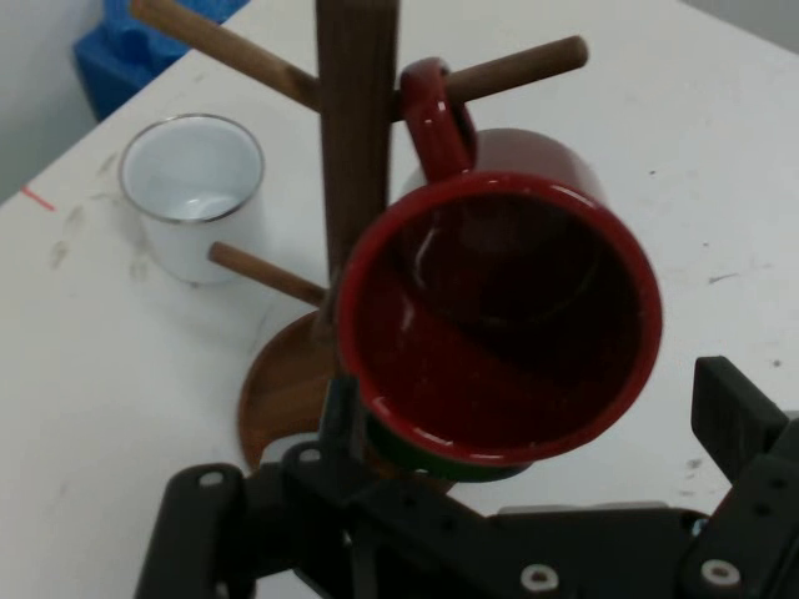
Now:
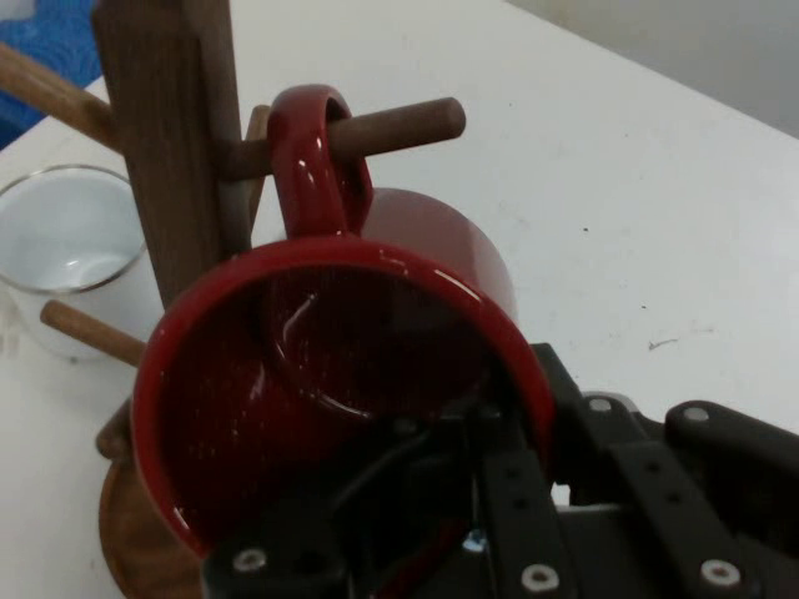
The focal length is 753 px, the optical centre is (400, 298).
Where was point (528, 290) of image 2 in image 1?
hidden
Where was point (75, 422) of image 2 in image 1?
[200, 336]
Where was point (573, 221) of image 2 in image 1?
[640, 165]
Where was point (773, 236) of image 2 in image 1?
out of view
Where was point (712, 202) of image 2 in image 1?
[775, 147]
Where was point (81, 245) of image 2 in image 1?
[200, 185]
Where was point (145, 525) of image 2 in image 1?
[264, 419]
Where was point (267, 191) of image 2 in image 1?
hidden
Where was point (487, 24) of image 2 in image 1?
out of view
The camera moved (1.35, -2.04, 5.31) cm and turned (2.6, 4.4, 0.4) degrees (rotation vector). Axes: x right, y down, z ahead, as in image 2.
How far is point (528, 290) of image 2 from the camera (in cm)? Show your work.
In image 1: hidden, so can't triangulate
Estimated depth ≈ 50.3 cm
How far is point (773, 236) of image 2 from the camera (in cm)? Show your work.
In image 1: out of view, so can't triangulate
Estimated depth ≈ 55.6 cm
